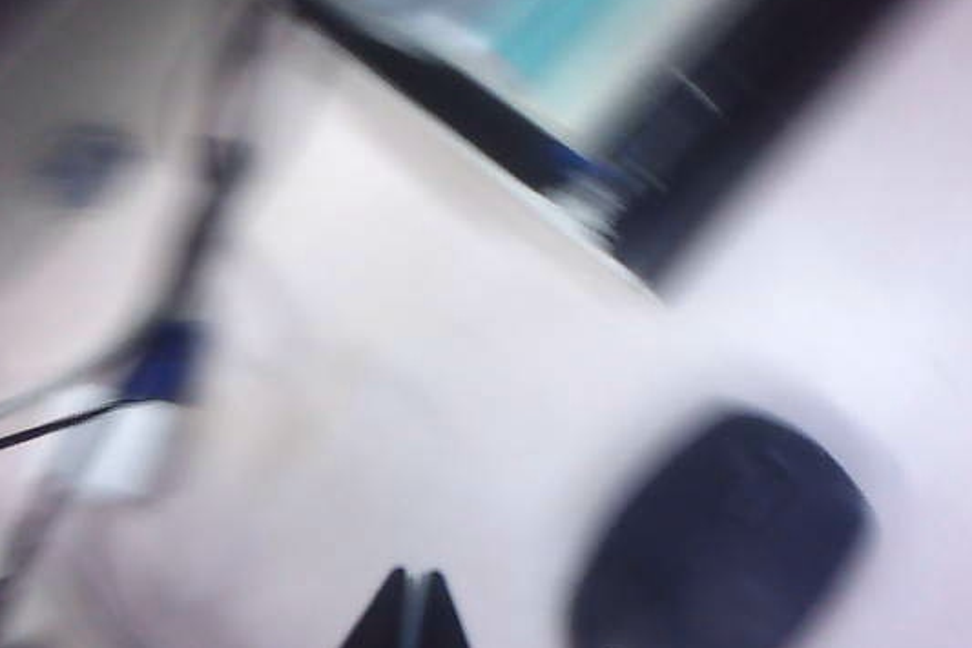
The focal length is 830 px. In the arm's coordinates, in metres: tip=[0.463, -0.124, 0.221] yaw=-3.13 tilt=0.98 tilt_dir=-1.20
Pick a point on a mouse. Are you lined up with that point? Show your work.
Mouse: pixel (721, 553)
Going straight down, the gripper lands at: (726, 595)
Error right in the image ~ -0.001 m
Error up in the image ~ 0.011 m
Image right, in the arm's axes = (cos(yaw), sin(yaw)) = (cos(-3.13), sin(-3.13)) = (-1.000, -0.012)
Image up, in the arm's axes = (-sin(yaw), cos(yaw)) = (0.012, -1.000)
Move = error right * image right + error up * image up = -0.001 * (-1.000, -0.012) + 0.011 * (0.012, -1.000) = (0.001, -0.011) m
Target = tip + move = (0.463, -0.124) + (0.001, -0.011) = (0.464, -0.135) m
Distance to move = sqrt(0.001**2 + (-0.011)**2) = 0.011 m
Lined up (within 0.02 m)? 0.011 < 0.02, so yes
